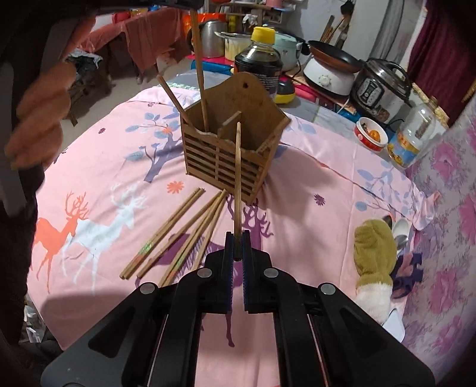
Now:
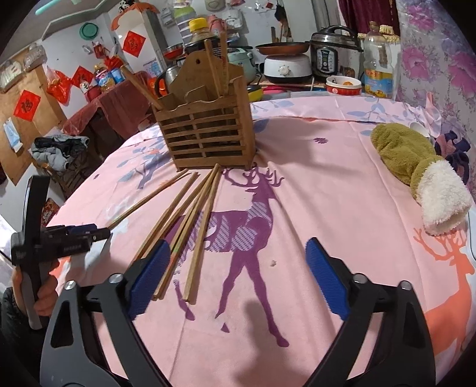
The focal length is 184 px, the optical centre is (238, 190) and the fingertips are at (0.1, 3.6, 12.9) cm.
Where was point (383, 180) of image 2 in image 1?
[343, 262]
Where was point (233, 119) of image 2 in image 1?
[254, 173]
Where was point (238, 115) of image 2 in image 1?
[261, 172]
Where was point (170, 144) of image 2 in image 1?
[186, 153]
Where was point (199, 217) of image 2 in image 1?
[198, 241]
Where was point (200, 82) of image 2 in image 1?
[239, 105]
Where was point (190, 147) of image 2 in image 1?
[205, 166]
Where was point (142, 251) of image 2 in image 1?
[145, 256]
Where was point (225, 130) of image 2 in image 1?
[243, 175]
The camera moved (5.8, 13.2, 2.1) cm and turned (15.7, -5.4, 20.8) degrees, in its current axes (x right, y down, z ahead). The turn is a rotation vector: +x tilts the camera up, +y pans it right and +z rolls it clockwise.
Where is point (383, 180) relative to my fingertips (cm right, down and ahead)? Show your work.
Match in image 1: (343, 262)
Lens distortion: too large to triangulate
Estimated depth: about 19.8 cm
Right of the camera: about 20.3 cm
Down from the camera: about -1.4 cm
From the fingertips = (right, down, depth) - fingertips = (20.3, -1.4, 19.8) - (0.1, 3.6, 12.9) = (20.2, -5.0, 6.9) cm
Between the fingers? no
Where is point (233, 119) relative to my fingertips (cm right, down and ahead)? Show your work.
Match in image 1: (254, 173)
Lens distortion: small
Corrected for the turn = (254, 173) rotated by (-15.7, 5.4, -20.8) degrees = (274, 215)
Disparity in y = 215 - 119 = 96 px
Pixels from centre = 215 - 190 = 25 px
Depth = (focal length * move down - pixels from centre * move ahead) / disparity = (184 * 13.2 - 25 * 2.1) / 96 = (2428.8 - 52.5) / 96 = 2376.3 / 96 = 24.8 cm
Right of the camera: about -0.7 cm
Down from the camera: about -10.1 cm
From the fingertips = (right, down, depth) - fingertips = (-0.7, -10.1, 24.8) - (0.1, 3.6, 12.9) = (-0.8, -13.7, 11.9) cm
Between the fingers? no
